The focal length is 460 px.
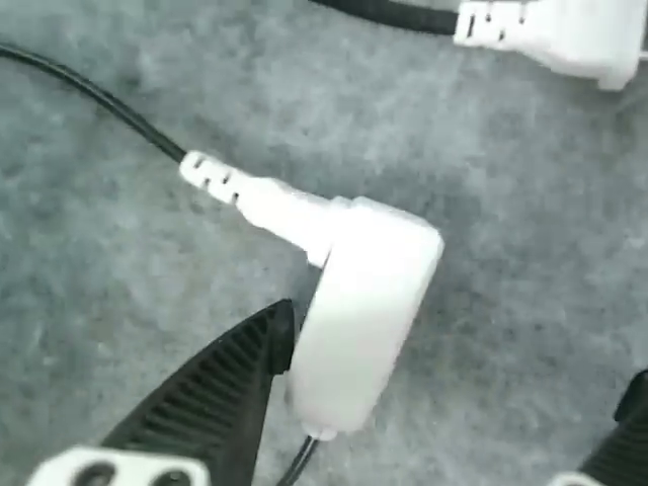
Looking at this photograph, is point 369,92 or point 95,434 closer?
point 369,92

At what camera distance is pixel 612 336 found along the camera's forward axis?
0.444 feet

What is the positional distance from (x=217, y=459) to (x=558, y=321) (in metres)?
0.10

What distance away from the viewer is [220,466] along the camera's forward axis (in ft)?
0.25

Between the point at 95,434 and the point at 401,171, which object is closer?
the point at 401,171

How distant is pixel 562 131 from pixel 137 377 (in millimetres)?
149

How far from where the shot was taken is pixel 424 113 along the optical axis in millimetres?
129

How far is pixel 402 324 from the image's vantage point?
11.5 centimetres

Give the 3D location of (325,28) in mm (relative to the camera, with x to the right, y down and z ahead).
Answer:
(2, -58, 128)

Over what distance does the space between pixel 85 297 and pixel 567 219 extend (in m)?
0.15

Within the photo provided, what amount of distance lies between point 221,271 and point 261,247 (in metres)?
0.01

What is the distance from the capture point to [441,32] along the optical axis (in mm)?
125

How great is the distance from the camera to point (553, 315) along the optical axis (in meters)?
0.14

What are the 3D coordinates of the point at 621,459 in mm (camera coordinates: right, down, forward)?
(55, 40, 83)

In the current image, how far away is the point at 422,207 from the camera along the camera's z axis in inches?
5.26

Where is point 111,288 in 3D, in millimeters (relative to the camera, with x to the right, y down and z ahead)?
(-66, 16, 147)

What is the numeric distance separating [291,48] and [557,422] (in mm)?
137

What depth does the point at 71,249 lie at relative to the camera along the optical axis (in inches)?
5.74

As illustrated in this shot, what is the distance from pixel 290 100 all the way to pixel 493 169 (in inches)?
2.40

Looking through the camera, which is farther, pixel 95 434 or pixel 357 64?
pixel 95 434

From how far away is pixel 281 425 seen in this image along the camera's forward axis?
0.487ft
